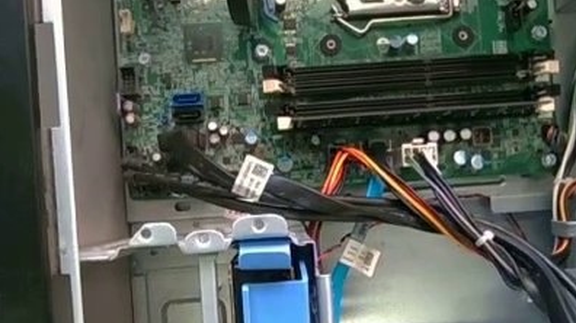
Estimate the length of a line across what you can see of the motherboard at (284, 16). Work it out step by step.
Real span ≈ 24.6 cm
Edge pixels: (115, 16), (547, 16)
Apparent span = 547 − 115 = 432 px
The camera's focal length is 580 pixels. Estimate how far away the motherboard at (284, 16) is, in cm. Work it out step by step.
Depth = focal length × real span ÷ apparent span = 580 × 24.6 ÷ 432 = 33.0 cm
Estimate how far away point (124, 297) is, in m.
0.322
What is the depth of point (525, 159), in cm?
32.7
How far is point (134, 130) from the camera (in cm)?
32.3
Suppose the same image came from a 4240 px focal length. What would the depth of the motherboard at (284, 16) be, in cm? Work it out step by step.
Depth = focal length × real span ÷ apparent span = 4240 × 24.6 ÷ 432 = 241.4 cm
